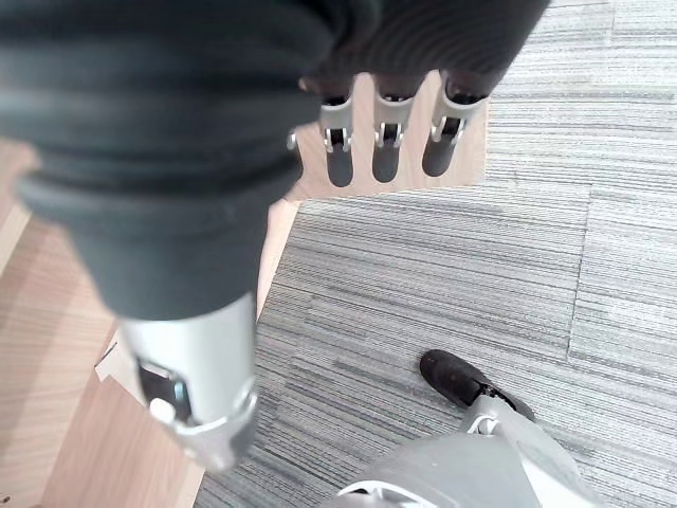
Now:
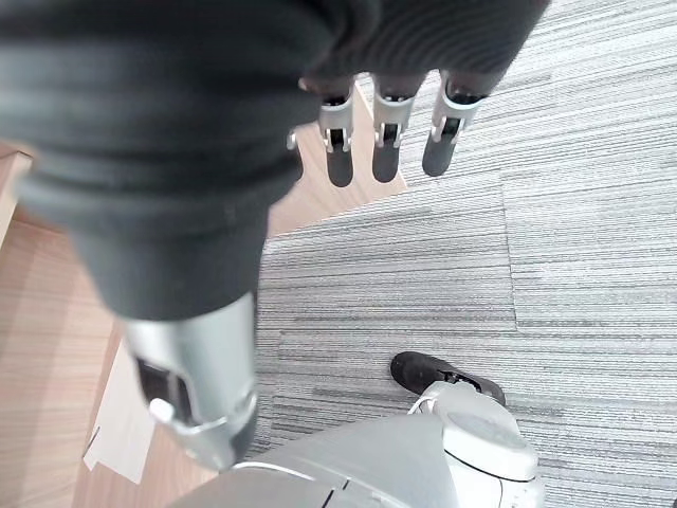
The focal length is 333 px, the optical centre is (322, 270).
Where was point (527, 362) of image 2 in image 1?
[568, 394]
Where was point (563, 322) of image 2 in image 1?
[619, 364]
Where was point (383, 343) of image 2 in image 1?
[416, 335]
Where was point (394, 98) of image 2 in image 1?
on the gripper
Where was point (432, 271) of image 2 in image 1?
[488, 275]
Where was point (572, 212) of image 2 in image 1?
[660, 250]
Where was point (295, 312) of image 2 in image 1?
[331, 281]
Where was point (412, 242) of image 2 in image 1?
[471, 240]
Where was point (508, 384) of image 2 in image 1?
[542, 411]
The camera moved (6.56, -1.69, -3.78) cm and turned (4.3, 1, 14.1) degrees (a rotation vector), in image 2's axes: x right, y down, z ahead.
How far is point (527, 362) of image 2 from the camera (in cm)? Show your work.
Match in image 1: (568, 394)
Lens distortion: small
Without the rotation = (568, 394) rotated by (-4.3, -1, -14.1) degrees = (591, 357)
Shift in x = 591 - 527 = 64 px
Pixels from centre = 591 - 322 = 269 px
Depth = (focal length * move right - pixels from centre * move ahead) / shift = (333 * 6.56 - 269 * (-3.78)) / 64 = (2184.48 - (-1016.82)) / 64 = 3201.3 / 64 = 50.0 cm
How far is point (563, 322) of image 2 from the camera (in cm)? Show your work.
Match in image 1: (619, 364)
Lens distortion: small
Without the rotation = (619, 364) rotated by (-4.3, -1, -14.1) degrees = (630, 314)
Shift in x = 630 - 563 = 67 px
Pixels from centre = 630 - 322 = 308 px
Depth = (focal length * move right - pixels from centre * move ahead) / shift = (333 * 6.56 - 308 * (-3.78)) / 67 = (2184.48 - (-1164.24)) / 67 = 3348.72 / 67 = 50.0 cm
